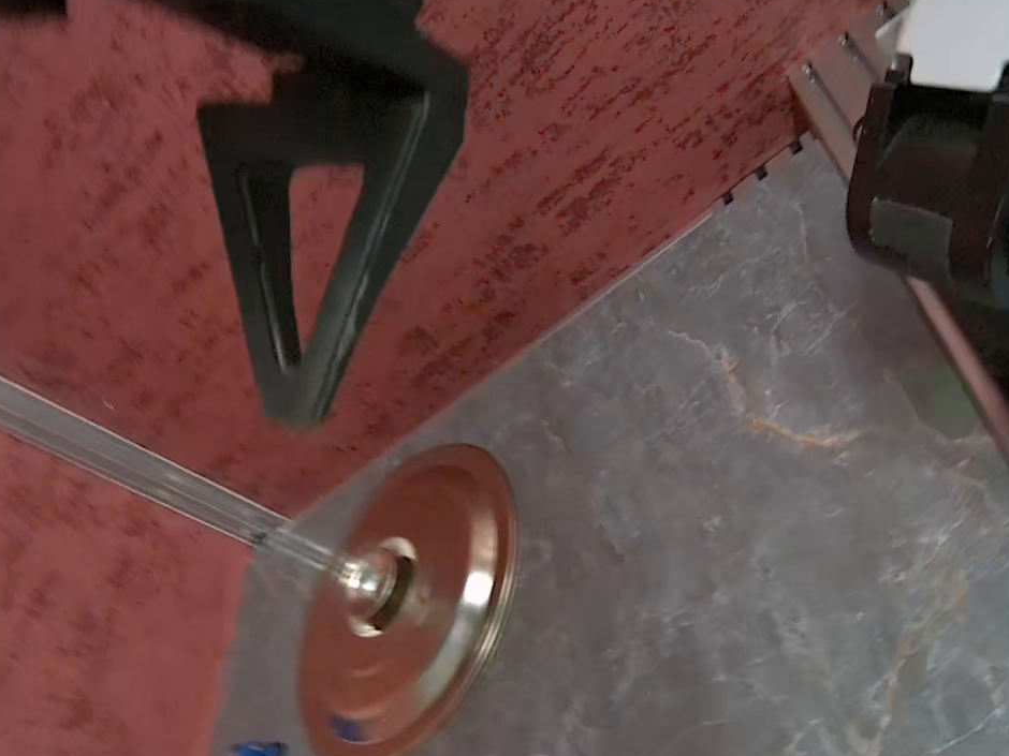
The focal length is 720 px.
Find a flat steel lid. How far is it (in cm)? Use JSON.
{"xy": [409, 614], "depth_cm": 56.5}
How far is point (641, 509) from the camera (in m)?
0.476
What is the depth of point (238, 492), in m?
0.873
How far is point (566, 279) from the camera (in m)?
0.686
